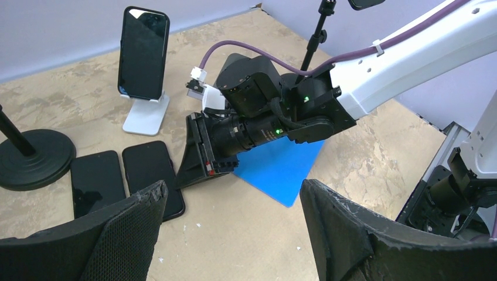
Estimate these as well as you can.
To be horizontally centred in the wrist-camera photo, does the white stand near (147, 112) need to move right or left? Format: JSON
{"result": "right"}
Image-space vertical direction needed to move the black phone near (97, 182) onto the white stand near (147, 112): up or down? Format: JSON
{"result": "up"}
In the photo, do the fingertips sit to the right or to the left of the black phone near (97, 182)? Format: JSON
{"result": "right"}
